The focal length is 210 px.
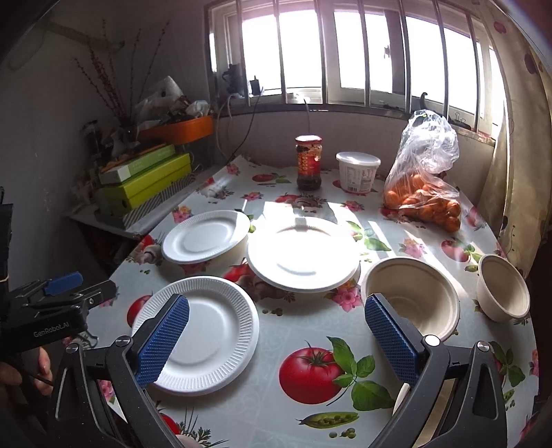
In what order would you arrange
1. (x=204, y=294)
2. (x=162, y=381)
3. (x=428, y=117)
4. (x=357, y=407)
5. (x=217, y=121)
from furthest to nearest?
(x=217, y=121) > (x=428, y=117) > (x=204, y=294) > (x=162, y=381) > (x=357, y=407)

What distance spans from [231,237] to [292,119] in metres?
0.494

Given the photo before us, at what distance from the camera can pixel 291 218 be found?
0.400m

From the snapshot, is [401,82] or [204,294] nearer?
[204,294]

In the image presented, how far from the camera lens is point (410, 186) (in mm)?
401

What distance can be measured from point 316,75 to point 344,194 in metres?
0.430

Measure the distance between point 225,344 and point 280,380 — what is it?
0.077m

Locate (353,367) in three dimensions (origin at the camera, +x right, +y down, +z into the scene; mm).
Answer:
(83, 144, 184)

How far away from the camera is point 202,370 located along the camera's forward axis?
189mm

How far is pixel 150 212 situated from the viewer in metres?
0.529

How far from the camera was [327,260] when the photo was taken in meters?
0.322

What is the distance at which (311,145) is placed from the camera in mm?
475

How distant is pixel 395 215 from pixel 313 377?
1.264 feet

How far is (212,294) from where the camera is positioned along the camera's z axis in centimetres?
28.0

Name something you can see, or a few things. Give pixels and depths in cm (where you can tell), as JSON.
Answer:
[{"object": "counter", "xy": [268, 348], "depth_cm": 21.5}, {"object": "smaller bowl", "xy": [503, 293]}]

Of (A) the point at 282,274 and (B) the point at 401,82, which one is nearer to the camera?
(A) the point at 282,274

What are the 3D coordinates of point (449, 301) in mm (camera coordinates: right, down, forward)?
(209, 81, 182)

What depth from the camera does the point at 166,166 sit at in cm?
56.2
